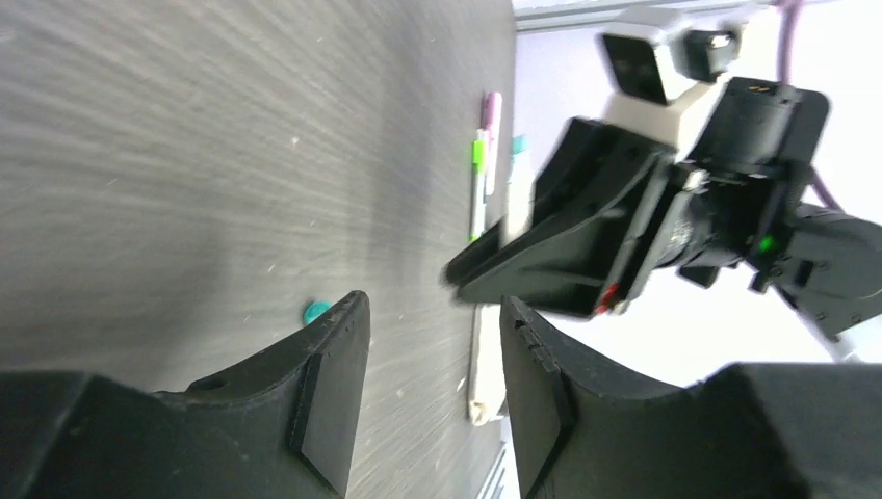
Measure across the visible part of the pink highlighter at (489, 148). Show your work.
Physical span ≈ 11.8 cm
Opposite edges: (485, 194), (494, 93)
Span in pixels = √((494 − 485)² + (194 − 93)²) = 101 px
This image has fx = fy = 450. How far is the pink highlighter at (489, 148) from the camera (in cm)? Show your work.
Depth = focal length × physical span / span in pixels = 450 × 11.8 / 101 = 52.6 cm
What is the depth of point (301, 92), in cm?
18.5
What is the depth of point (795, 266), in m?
0.257
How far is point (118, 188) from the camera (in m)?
0.113
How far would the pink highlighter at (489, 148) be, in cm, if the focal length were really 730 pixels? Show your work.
Depth = focal length × physical span / span in pixels = 730 × 11.8 / 101 = 85.3 cm
